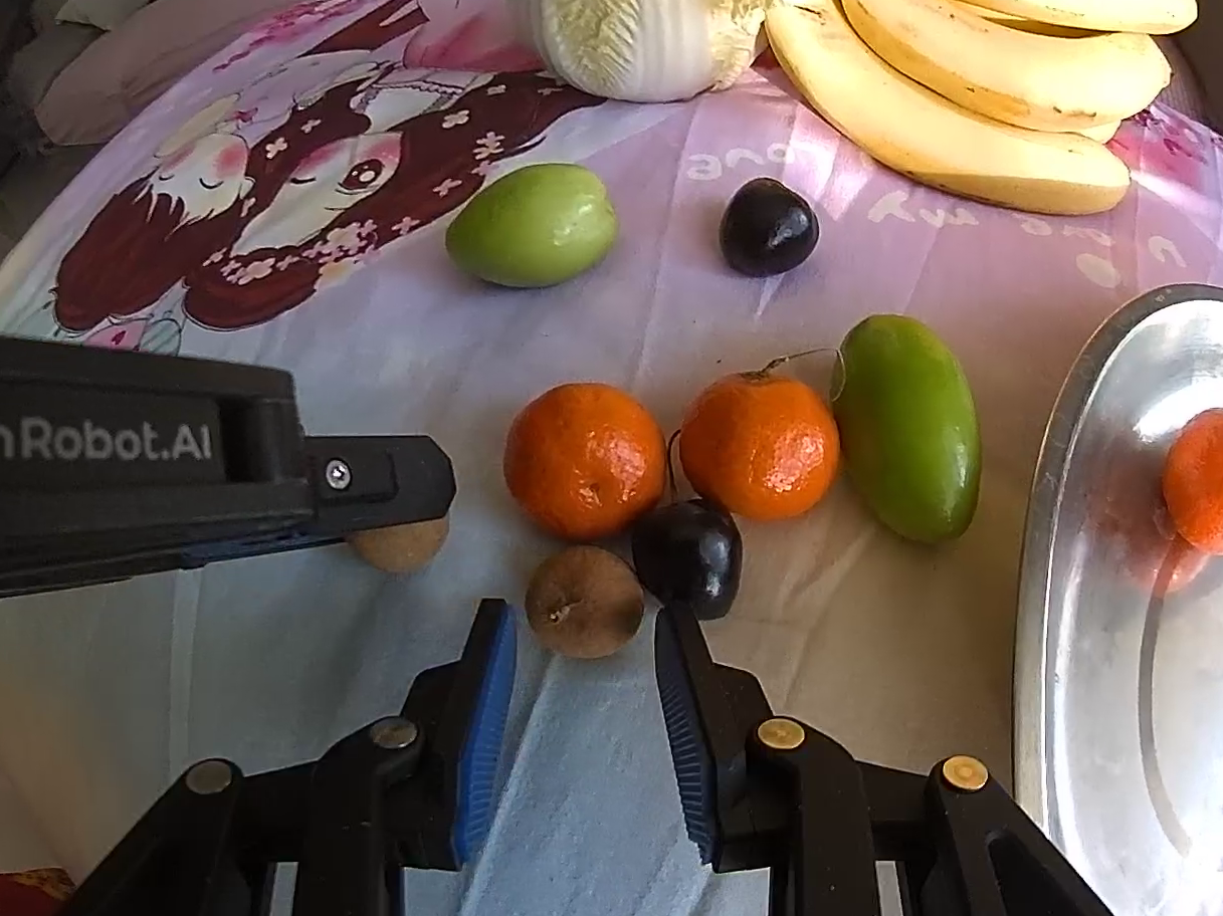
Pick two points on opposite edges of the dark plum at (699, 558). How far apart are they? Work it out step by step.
Real span ≈ 2.6 cm
Edge pixels: (629, 529), (740, 575)
Span in pixels = √((740 − 629)² + (575 − 529)²) = 120 px
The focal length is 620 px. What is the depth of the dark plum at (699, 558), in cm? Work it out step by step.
Depth = focal length × real span / span in pixels = 620 × 2.6 / 120 = 13.4 cm
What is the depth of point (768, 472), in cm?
12.6
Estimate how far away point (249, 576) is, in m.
0.159
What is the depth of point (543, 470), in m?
0.134
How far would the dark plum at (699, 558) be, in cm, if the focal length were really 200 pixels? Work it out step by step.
Depth = focal length × real span / span in pixels = 200 × 2.6 / 120 = 4.3 cm
